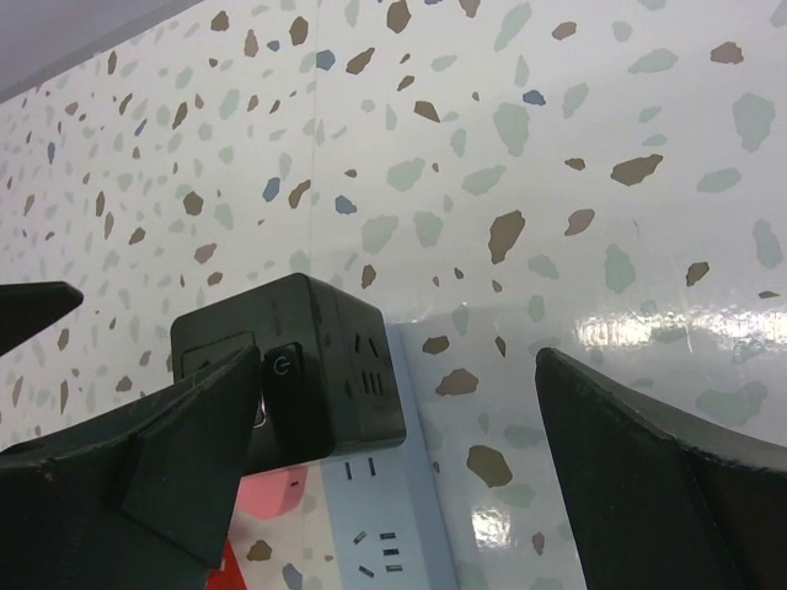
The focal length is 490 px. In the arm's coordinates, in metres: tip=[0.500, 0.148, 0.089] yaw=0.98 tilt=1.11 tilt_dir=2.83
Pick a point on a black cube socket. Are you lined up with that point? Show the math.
Black cube socket: at (328, 396)
Going straight down, the gripper lands at: (484, 367)
Error right in the picture ~ -0.017 m
Error up in the picture ~ -0.011 m
Picture right, in the arm's axes = (cos(yaw), sin(yaw)) = (cos(0.98), sin(0.98)) = (0.557, 0.830)
Picture up, in the arm's axes = (-sin(yaw), cos(yaw)) = (-0.830, 0.557)
Move = error right * picture right + error up * picture up = -0.017 * (0.557, 0.830) + (-0.011) * (-0.830, 0.557) = (0.000, -0.020) m
Goal = tip + move = (0.500, 0.148) + (0.000, -0.020) = (0.500, 0.128) m
Distance to move = sqrt(0.000**2 + (-0.020)**2) = 0.02000 m
Lined up (within 0.02 m)? 0.02000 >= 0.02, so no
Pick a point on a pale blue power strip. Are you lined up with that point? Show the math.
Pale blue power strip: at (381, 494)
Going straight down, the gripper lands at: (484, 367)
Error right in the picture ~ -0.037 m
Error up in the picture ~ -0.054 m
Picture right, in the arm's axes = (cos(yaw), sin(yaw)) = (cos(0.98), sin(0.98)) = (0.557, 0.830)
Picture up, in the arm's axes = (-sin(yaw), cos(yaw)) = (-0.830, 0.557)
Move = error right * picture right + error up * picture up = -0.037 * (0.557, 0.830) + (-0.054) * (-0.830, 0.557) = (0.024, -0.061) m
Goal = tip + move = (0.500, 0.148) + (0.024, -0.061) = (0.524, 0.087) m
Distance to move = sqrt(0.024**2 + (-0.061)**2) = 0.066 m
Lined up (within 0.02 m)? 0.066 >= 0.02, so no
